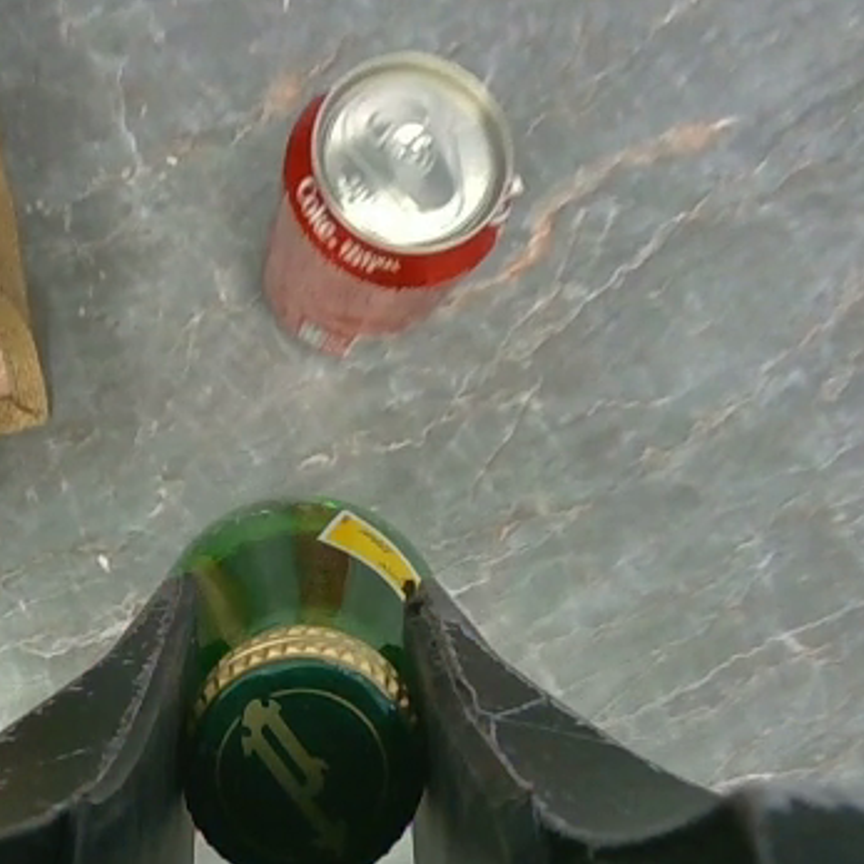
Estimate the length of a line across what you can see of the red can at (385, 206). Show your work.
Real size ~ 5.9 cm
Edges: (286, 166), (489, 248)
Size in pixels = sqrt((489 - 286)**2 + (248 - 166)**2) = 219 px
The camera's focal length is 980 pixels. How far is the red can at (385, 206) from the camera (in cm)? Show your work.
Depth = focal length * real size / size in pixels = 980 * 5.9 / 219 = 26.4 cm
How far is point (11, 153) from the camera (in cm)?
35.5
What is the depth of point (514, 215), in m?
0.379
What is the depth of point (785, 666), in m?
0.381
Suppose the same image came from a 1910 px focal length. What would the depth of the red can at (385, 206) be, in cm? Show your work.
Depth = focal length * real size / size in pixels = 1910 * 5.9 / 219 = 51.5 cm
